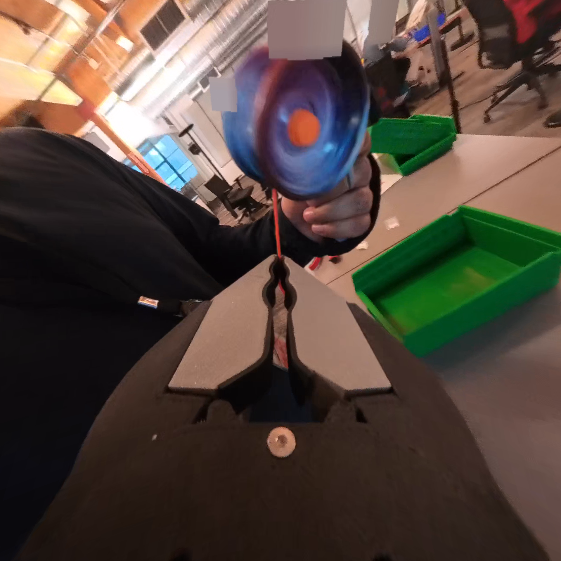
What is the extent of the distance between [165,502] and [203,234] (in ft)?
1.318

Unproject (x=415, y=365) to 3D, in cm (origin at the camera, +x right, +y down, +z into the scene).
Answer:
(4.1, 2.6, 7.1)

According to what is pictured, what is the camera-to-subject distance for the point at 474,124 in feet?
7.738

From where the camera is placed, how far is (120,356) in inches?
8.25

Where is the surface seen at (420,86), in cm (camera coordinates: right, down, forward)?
(237.6, -329.5, 400.0)

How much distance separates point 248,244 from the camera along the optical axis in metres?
0.369

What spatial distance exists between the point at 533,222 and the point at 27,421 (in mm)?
821

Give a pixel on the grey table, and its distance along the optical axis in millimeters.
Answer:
(500, 169), 660 millimeters

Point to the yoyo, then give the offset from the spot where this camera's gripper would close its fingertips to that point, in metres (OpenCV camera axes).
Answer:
(299, 127), offset (0.008, -0.051, -0.053)

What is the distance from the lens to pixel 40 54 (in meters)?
3.008

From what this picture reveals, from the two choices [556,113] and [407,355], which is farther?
[556,113]

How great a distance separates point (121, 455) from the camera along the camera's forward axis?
51 millimetres

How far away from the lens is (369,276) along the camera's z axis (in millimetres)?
571

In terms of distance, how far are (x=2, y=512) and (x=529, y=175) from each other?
39.39 inches

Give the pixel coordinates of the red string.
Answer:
(276, 223)

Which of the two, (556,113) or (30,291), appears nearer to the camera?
(30,291)

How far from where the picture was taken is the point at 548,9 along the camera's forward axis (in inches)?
64.83

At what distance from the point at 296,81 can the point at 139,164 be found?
5.720 meters

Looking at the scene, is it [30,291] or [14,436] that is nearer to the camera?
[14,436]

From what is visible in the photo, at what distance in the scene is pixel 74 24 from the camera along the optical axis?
2967mm
